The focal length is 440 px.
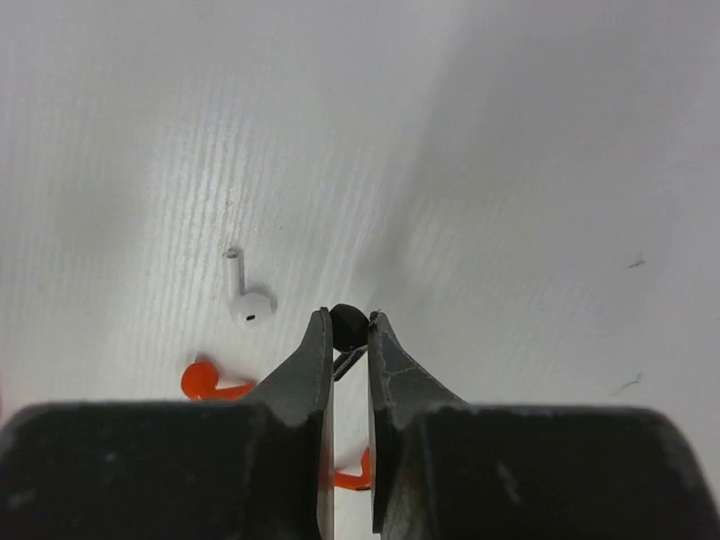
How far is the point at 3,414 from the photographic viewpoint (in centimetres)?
19.9

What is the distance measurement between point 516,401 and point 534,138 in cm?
11.5

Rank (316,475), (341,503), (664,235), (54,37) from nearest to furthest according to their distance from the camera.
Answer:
(316,475), (54,37), (664,235), (341,503)

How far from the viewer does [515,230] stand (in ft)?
0.576

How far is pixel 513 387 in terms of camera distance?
0.649ft

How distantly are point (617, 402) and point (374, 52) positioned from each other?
18.5 cm

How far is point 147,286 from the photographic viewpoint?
18.1 centimetres

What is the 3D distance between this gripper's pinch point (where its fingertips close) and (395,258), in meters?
0.040

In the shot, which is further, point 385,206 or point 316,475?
point 385,206

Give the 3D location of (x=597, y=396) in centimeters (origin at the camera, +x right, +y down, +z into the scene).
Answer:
(10.9, 5.8, 20.0)

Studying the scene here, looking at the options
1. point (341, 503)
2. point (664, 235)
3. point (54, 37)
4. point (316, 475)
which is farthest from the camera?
point (341, 503)

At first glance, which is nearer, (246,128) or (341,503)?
(246,128)

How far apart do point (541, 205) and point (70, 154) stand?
18.2 cm

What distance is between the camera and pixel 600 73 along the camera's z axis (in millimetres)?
158

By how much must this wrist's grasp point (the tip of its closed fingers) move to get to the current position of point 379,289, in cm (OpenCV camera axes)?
(1.0, -0.9, 3.3)

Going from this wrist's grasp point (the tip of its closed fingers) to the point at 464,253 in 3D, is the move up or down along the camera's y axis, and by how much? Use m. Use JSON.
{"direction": "up", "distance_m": 0.024}

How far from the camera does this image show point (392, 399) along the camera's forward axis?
0.255 ft

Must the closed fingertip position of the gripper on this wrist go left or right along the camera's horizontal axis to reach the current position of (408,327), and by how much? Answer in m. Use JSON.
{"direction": "right", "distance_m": 0.023}

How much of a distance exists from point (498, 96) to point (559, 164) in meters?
0.036

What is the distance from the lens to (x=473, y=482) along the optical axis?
3.5cm

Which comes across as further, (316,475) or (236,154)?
(236,154)

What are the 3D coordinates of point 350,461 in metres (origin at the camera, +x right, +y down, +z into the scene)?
(-0.005, 0.091, 0.209)

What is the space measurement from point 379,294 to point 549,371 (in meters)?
0.085

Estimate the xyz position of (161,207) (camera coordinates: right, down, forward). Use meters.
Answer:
(-0.078, -0.025, 0.171)

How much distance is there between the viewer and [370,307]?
0.607 ft

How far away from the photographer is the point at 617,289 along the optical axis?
0.604 feet

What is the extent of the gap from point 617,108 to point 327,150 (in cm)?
10.9
